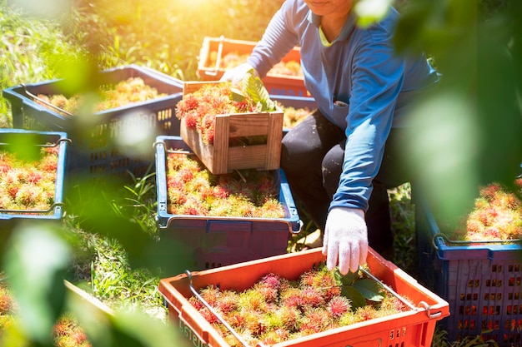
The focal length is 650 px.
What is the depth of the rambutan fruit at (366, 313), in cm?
198.4
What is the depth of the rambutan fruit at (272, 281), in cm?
213.3
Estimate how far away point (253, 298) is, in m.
2.03
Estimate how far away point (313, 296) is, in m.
2.08
